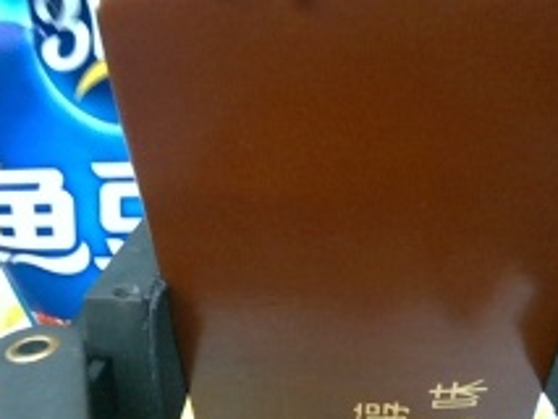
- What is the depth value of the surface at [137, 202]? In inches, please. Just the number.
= 7.2
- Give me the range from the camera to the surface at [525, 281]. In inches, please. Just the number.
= 3.0
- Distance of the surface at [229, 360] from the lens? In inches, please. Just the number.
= 3.4
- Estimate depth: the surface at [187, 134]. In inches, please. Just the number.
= 2.6
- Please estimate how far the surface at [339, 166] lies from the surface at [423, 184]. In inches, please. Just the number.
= 0.4
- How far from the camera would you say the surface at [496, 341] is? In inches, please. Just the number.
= 3.2
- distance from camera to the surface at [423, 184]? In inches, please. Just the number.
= 2.7
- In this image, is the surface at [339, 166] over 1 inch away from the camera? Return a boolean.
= True
